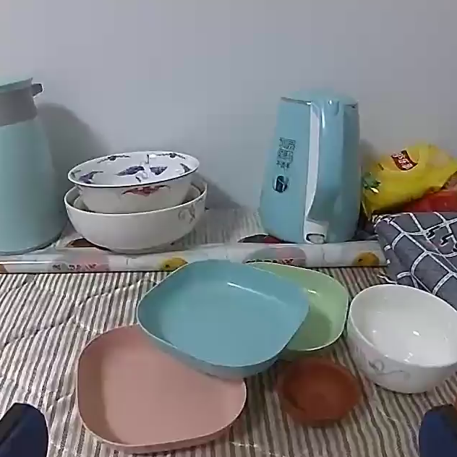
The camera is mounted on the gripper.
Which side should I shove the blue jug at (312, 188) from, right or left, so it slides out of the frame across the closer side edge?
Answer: Left.
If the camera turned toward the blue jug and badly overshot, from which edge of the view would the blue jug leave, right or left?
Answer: Left.
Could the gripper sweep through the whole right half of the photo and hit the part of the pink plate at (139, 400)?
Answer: No.
